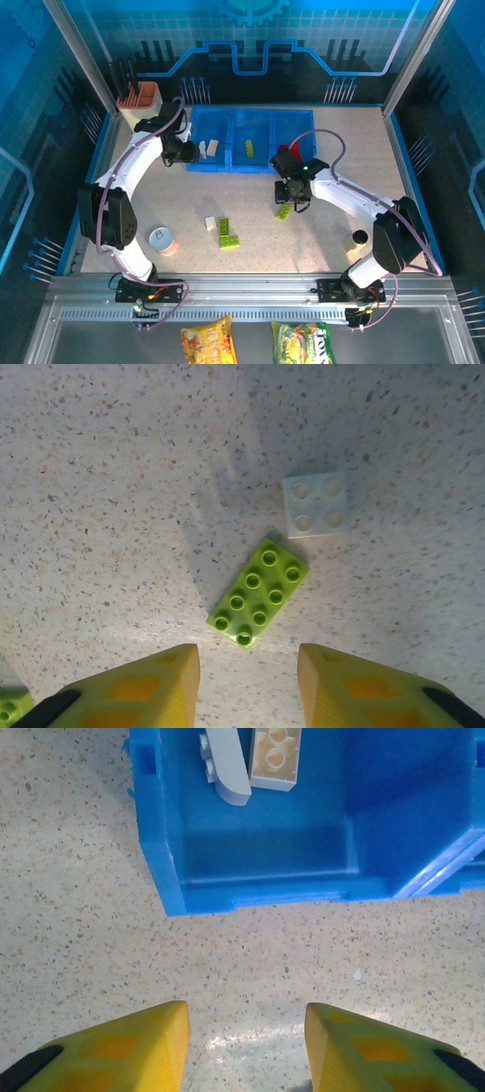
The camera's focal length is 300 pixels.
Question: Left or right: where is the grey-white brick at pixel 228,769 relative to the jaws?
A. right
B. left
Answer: B.

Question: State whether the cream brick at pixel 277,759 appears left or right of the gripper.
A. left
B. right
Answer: B.

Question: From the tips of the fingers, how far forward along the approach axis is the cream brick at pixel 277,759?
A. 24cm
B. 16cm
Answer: B.

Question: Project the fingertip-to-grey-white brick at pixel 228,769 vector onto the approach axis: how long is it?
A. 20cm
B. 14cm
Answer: B.

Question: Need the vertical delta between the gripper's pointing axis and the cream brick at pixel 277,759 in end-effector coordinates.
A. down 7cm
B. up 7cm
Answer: B.

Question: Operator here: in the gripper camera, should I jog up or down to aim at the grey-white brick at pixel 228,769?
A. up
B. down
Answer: A.

